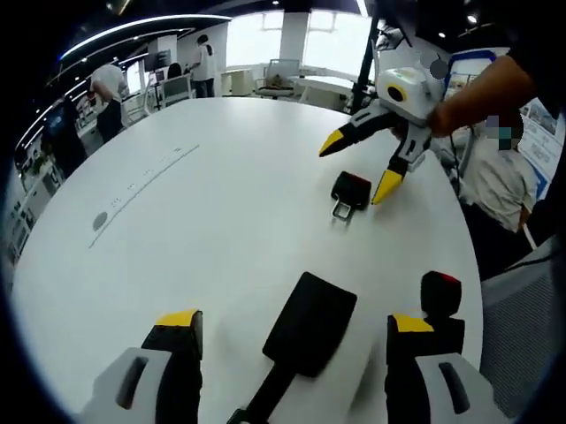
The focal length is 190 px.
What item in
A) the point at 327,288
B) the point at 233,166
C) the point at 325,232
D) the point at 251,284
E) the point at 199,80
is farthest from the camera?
the point at 199,80

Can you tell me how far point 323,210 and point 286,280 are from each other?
10.8cm

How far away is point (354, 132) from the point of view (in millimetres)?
243

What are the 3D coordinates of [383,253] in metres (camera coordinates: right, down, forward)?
(0.109, 0.030, 0.207)

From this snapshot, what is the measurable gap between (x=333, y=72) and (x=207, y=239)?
512.9 cm

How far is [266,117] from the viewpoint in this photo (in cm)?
47.2

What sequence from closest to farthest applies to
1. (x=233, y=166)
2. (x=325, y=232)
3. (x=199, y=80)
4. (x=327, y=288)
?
(x=327, y=288) < (x=325, y=232) < (x=233, y=166) < (x=199, y=80)

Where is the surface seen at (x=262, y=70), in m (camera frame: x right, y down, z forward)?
(-0.785, -4.005, 3.454)

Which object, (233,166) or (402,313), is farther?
(233,166)

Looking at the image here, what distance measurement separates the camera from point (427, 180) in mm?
347

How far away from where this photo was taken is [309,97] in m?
1.914

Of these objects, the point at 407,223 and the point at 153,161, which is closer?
the point at 407,223

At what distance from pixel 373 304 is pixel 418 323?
93mm

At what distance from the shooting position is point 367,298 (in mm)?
171

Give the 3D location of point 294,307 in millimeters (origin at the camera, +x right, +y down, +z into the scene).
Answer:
(1, 60, 132)

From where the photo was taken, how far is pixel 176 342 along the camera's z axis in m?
0.064

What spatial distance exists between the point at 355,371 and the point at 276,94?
9.148ft

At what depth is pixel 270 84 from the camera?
2.193m

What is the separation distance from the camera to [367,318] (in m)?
0.156

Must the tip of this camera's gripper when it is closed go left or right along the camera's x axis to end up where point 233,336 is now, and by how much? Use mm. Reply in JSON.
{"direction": "left", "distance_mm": 55}

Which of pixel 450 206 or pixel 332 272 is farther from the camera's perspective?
pixel 450 206

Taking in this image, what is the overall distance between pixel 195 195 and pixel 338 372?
10.73 inches

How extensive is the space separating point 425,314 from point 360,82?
104.2 centimetres

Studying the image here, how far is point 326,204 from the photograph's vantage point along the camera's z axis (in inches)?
9.88

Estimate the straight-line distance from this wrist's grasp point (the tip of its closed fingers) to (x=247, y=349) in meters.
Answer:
0.063

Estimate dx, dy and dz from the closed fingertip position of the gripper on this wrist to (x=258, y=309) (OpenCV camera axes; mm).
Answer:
(-34, 15, 40)

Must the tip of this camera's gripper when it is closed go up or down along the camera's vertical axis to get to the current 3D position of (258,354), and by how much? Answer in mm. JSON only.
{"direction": "down", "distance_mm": 47}
